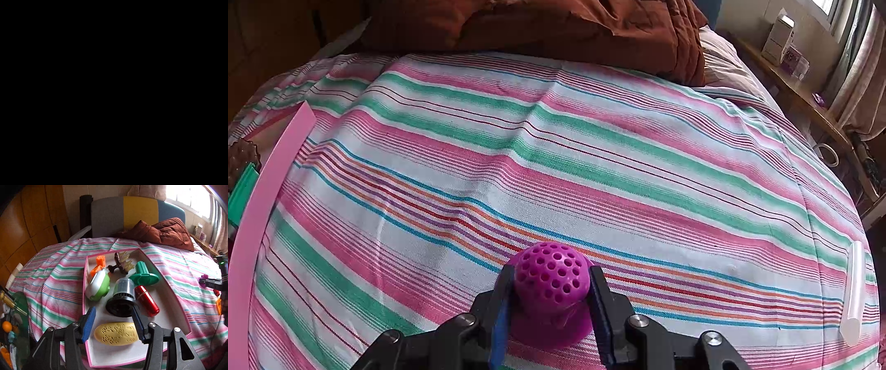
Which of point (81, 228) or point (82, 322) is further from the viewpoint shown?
point (81, 228)

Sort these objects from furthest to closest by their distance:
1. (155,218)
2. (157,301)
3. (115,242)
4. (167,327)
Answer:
1. (155,218)
2. (115,242)
3. (157,301)
4. (167,327)

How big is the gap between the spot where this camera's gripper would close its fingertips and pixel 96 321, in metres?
0.062

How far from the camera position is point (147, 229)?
0.335 meters

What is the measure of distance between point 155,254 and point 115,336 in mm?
313

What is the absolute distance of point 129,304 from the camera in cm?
13.3

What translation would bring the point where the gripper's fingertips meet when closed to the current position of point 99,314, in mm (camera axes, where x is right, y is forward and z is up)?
(-29, 43, -27)

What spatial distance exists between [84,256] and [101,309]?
24.8cm

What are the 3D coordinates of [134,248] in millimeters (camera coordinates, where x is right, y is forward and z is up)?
(75, 285, 126)

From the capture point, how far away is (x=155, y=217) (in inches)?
25.22

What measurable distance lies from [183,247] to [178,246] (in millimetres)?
51

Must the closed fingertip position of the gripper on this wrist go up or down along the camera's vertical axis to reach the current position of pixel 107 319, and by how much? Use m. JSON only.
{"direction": "down", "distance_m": 0.035}

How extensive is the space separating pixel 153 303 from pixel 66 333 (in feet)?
0.484

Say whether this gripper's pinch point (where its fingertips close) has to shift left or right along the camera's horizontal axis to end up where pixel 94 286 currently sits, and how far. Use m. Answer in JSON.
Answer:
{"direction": "left", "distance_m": 0.034}

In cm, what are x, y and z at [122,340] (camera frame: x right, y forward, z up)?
(1.4, 11.5, -8.7)

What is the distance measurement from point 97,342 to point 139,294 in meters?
0.124

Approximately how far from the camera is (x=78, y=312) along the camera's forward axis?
0.590ft

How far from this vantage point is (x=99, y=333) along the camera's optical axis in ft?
0.406

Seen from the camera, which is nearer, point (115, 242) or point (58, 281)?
point (58, 281)

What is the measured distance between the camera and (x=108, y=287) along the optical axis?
0.179 m

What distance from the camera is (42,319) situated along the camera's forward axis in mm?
156

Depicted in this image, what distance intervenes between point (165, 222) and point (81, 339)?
2.661 ft

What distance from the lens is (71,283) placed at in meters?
0.243

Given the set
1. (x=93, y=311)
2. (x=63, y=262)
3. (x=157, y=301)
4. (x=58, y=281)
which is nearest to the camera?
(x=93, y=311)

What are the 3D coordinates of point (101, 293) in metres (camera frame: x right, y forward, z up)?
(-0.023, 0.163, -0.016)

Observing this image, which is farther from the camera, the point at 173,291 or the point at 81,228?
the point at 81,228

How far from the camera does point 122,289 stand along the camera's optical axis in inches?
5.91
